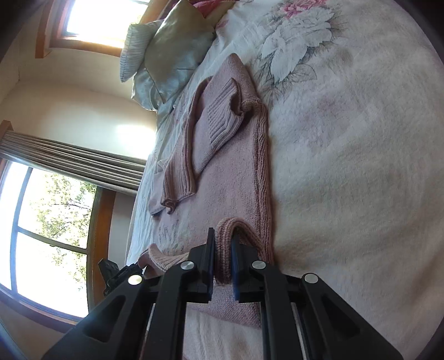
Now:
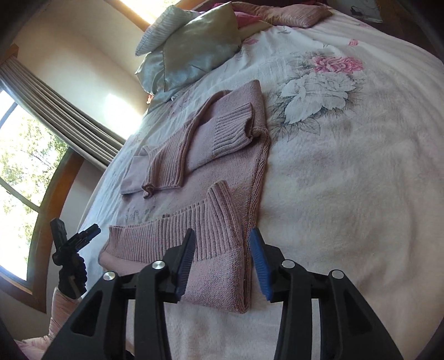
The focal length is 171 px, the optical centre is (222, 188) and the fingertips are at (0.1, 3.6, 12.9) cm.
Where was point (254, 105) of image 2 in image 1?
[237, 79]
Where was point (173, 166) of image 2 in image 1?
[182, 174]
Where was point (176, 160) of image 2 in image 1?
[183, 166]
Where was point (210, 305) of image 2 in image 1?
[236, 322]
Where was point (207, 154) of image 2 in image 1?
[207, 150]
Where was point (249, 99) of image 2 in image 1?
[230, 75]
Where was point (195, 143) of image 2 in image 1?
[195, 142]
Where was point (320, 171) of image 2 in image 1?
[333, 123]
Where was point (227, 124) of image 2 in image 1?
[217, 110]
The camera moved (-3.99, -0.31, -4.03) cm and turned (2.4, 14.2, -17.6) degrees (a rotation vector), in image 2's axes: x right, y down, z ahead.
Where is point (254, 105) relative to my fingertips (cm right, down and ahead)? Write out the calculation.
In image 1: (237, 79)
Lens distortion: too large to triangulate
Depth ≈ 26.4 cm
Right of the camera ≈ 5.6 cm
Down from the camera ≈ -14.2 cm
From the fingertips = (right, down, depth) - fingertips = (5.6, -14.2, 26.4) - (0.1, 3.6, 12.9) = (5.5, -17.8, 13.5) cm
Would the fingertips close on that exact spot? no
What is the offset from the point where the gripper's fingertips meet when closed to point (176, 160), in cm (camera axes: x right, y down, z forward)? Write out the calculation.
In image 1: (183, 166)
Lens distortion: small
Without the rotation = (183, 166) rotated by (-2.4, -14.2, 17.6) degrees = (144, 153)
Shift in x = 144 - 176 = -32 px
Pixels from centre = 144 - 222 = -78 px
Depth = (focal length × move right - pixels from centre × move ahead) / shift = (171 × (-3.99) - (-78) × (-4.03)) / (-32) = (-682.29 - 314.34) / (-32) = -996.63 / (-32) = 31.1 cm
Right of the camera ≈ -8.6 cm
Down from the camera ≈ -5.3 cm
From the fingertips = (right, down, depth) - fingertips = (-8.6, -5.3, 31.1) - (0.1, 3.6, 12.9) = (-8.7, -8.9, 18.2) cm
Would the fingertips close on that exact spot? no
